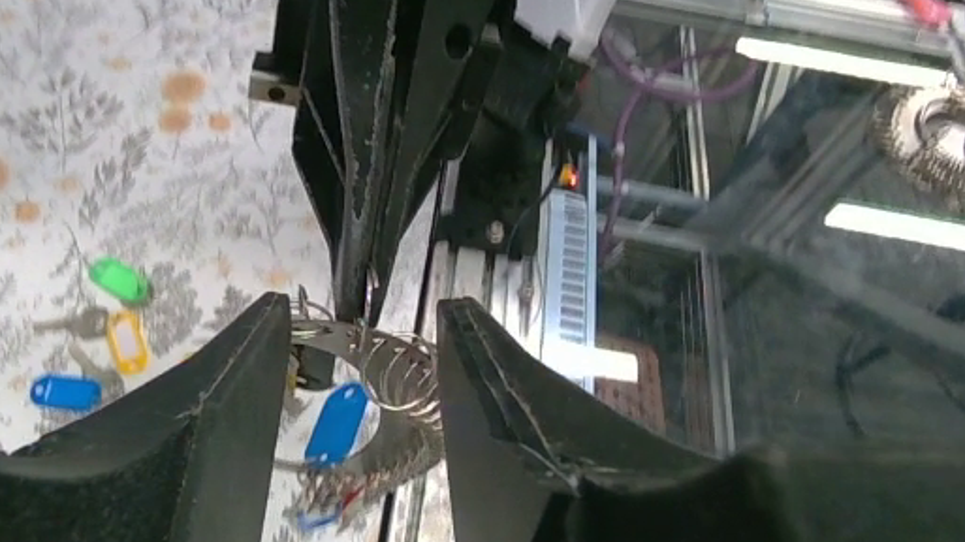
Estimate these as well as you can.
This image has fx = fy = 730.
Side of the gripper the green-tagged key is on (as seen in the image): left
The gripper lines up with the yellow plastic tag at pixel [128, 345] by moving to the left.
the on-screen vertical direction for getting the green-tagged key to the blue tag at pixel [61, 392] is down
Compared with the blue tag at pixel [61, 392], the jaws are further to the right in the image.
